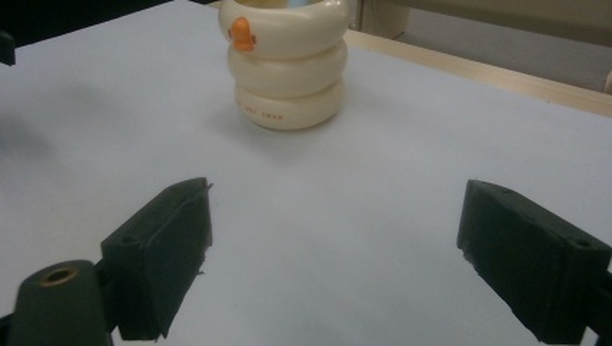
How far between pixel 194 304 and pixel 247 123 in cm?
17.1

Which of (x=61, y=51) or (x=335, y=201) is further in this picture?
(x=61, y=51)

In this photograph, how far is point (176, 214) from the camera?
0.07 metres

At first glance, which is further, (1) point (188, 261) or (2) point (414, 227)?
(2) point (414, 227)

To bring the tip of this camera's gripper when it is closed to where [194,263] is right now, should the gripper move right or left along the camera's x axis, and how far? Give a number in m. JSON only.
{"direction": "left", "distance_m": 0.038}

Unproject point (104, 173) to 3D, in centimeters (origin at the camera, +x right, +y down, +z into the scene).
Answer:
(-16.0, 0.1, 24.8)

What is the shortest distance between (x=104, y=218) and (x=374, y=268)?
18.3 centimetres

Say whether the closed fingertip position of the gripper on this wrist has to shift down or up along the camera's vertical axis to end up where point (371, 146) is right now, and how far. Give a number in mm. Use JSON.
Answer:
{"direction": "up", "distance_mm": 29}

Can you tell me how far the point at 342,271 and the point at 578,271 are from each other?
0.13 metres

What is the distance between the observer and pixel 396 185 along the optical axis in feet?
0.75

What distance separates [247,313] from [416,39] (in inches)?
89.22

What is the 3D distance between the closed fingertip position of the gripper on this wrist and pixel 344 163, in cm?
13.8

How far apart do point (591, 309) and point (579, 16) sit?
1636 mm

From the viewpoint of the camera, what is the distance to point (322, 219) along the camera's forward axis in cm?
20.8

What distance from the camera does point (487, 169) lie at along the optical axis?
23.9 centimetres

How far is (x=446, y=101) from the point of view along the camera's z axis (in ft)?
1.02

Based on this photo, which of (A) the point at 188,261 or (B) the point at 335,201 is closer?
(A) the point at 188,261

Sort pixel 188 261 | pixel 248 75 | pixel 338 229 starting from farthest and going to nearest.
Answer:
pixel 248 75
pixel 338 229
pixel 188 261

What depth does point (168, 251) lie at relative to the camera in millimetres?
71

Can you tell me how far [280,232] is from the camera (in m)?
0.20

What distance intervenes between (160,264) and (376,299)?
0.13m

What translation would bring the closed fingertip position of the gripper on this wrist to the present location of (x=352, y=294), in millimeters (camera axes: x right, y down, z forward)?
(17, 60, 57)

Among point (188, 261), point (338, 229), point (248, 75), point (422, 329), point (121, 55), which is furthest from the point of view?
point (121, 55)

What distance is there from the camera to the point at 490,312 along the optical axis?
0.16m

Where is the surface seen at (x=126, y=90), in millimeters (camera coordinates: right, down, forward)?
(-198, -91, 344)

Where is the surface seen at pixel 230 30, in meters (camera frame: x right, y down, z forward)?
(-0.054, -0.102, 0.224)

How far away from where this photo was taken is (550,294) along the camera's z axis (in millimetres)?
66
